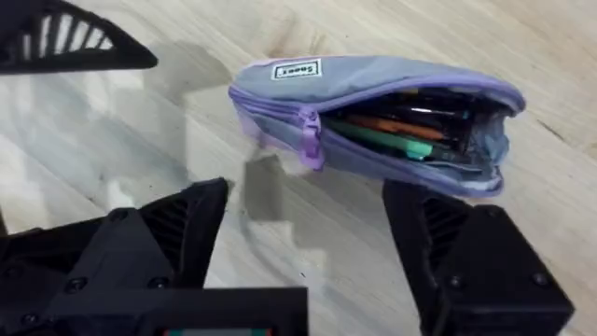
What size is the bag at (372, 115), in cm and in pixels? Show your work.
True span ~ 21.4 cm
Edges: (229, 89), (507, 141)
Span in the image = sqrt((507 - 229)**2 + (141 - 89)**2) = 283 px
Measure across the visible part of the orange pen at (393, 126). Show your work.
True span ~ 8.4 cm
Edges: (347, 118), (444, 135)
Span in the image = sqrt((444 - 347)**2 + (135 - 118)**2) = 98 px
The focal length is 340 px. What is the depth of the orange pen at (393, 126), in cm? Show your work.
Depth = focal length * true span / span in the image = 340 * 8.4 / 98 = 29.1 cm
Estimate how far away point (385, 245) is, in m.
0.329
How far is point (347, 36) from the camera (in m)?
0.311
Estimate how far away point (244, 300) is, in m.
0.101
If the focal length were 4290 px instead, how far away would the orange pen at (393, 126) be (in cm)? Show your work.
Depth = focal length * true span / span in the image = 4290 * 8.4 / 98 = 367.7 cm
